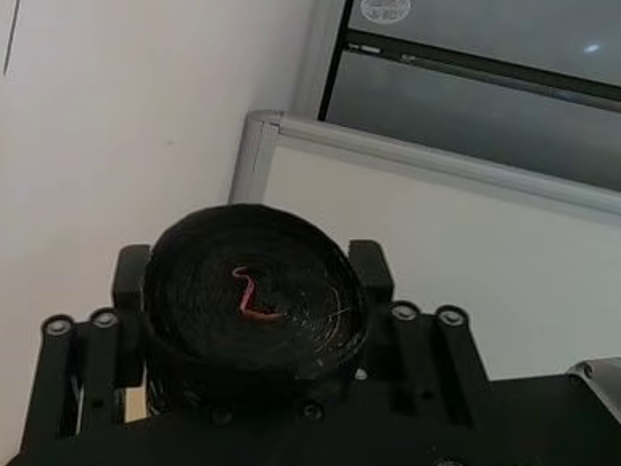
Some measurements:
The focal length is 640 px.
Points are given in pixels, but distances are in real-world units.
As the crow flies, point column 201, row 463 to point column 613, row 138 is 0.928 m.
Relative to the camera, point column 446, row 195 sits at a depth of 0.654 m.
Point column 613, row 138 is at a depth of 0.920 m.
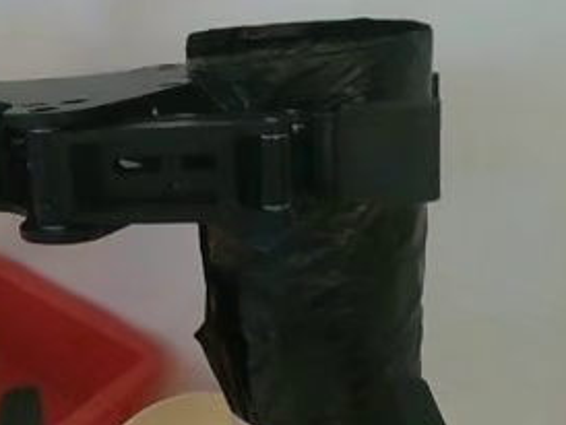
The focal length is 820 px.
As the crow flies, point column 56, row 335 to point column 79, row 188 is 0.341 m.
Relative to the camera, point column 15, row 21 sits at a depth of 0.446 m.
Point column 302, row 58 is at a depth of 0.149 m.
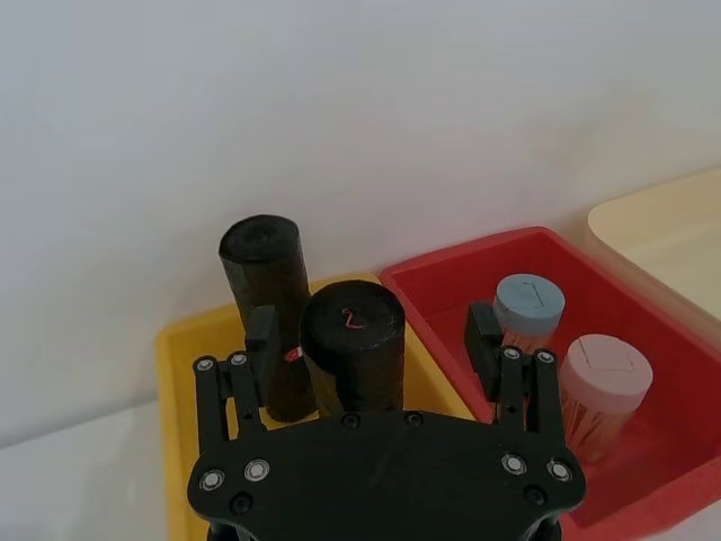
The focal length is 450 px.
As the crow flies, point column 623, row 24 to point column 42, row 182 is 0.445 m.
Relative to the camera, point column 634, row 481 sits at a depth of 0.313 m.
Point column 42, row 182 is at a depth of 0.262 m.
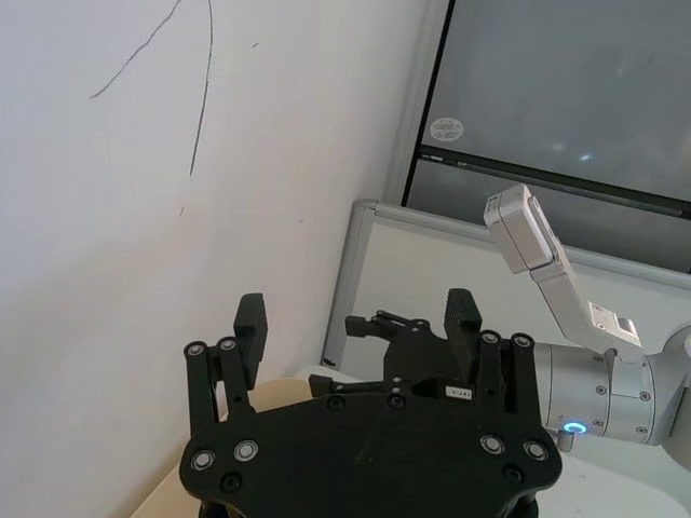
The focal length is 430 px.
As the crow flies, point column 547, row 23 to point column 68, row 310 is 0.914 m.
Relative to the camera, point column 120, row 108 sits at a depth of 0.184 m.
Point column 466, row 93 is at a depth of 0.847 m.
